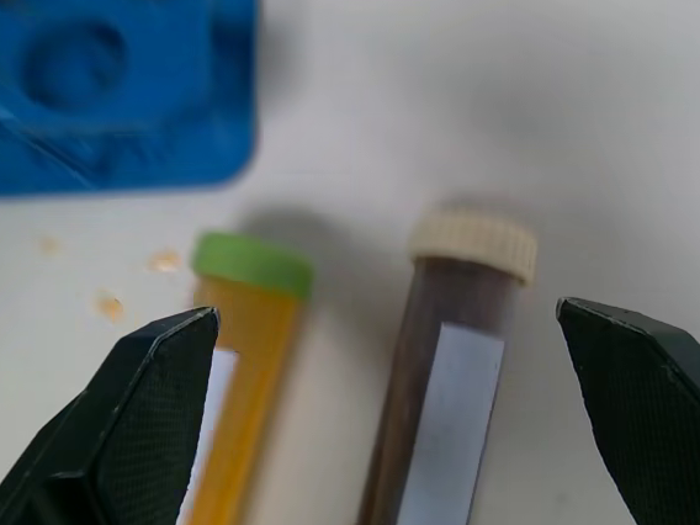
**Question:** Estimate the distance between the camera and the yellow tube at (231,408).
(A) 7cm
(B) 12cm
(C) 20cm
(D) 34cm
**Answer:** B

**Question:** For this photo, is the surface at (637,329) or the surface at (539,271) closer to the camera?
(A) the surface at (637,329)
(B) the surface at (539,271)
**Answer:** A

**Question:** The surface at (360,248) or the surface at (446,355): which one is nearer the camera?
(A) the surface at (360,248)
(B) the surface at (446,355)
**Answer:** B

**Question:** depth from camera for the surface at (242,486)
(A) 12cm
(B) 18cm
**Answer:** A

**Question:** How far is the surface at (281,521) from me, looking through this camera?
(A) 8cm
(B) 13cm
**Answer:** B

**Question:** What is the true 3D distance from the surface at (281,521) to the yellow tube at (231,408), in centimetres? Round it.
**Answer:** 4cm

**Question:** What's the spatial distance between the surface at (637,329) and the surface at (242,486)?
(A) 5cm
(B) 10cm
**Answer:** B

